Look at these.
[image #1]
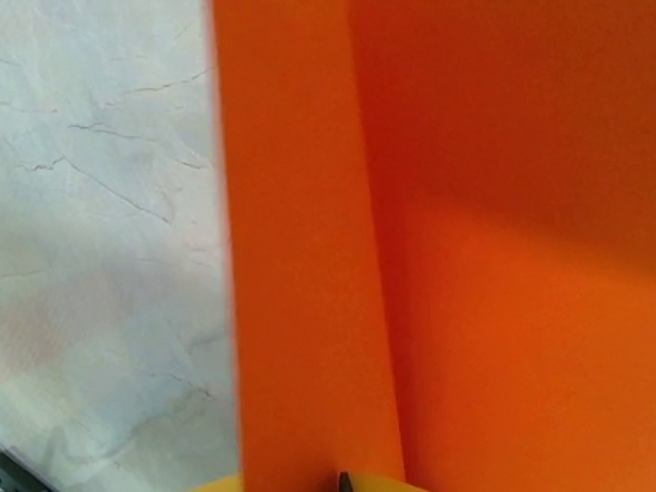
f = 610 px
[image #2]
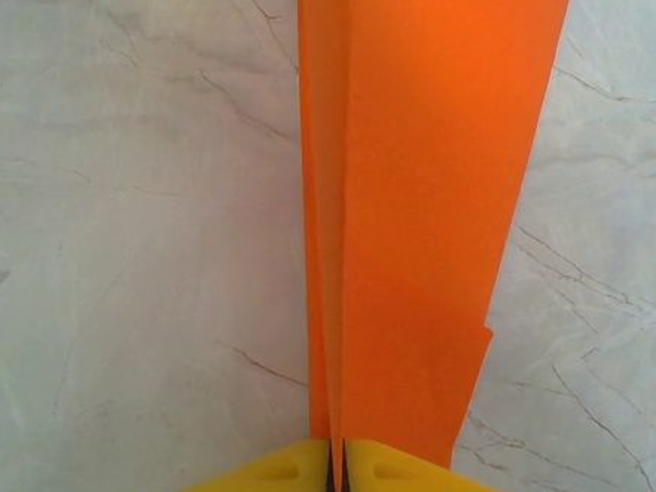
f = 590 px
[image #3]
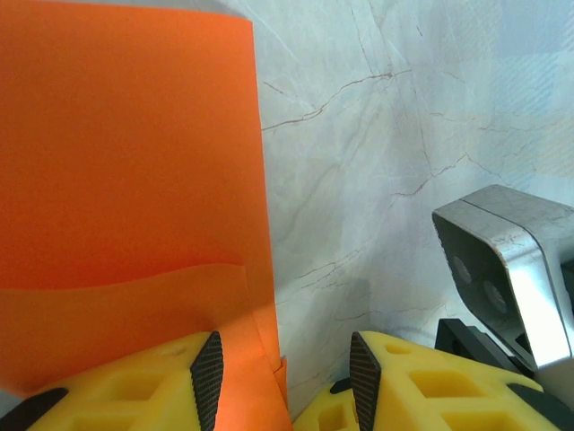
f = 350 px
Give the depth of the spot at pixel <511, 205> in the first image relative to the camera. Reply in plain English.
It's 11.9 cm away.
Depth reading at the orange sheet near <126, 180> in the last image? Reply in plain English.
The depth is 7.0 cm.
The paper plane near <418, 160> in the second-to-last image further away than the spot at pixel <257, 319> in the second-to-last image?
Yep
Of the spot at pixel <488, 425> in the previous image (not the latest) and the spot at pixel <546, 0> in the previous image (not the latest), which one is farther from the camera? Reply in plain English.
The spot at pixel <546, 0> in the previous image (not the latest) is the farther one.
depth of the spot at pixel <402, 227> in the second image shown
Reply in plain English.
About 13.0 cm.
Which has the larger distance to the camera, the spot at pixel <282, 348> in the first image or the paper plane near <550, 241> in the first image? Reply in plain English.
I'd go with the paper plane near <550, 241> in the first image.
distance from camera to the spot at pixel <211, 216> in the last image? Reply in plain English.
Approximately 8.5 cm.
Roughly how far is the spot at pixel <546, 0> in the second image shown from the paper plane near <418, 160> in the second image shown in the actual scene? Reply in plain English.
Best guess: 6.5 cm.
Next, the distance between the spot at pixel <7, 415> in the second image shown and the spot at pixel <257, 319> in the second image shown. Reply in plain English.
Somewhere around 4.7 cm.
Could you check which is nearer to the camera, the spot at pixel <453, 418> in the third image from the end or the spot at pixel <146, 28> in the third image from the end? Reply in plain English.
Pretty sure it's the spot at pixel <453, 418> in the third image from the end.
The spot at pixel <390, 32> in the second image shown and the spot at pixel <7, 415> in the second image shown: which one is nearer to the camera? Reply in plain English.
The spot at pixel <7, 415> in the second image shown sits closer.
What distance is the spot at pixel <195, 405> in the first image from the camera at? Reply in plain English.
Somewhere near 23.0 cm.
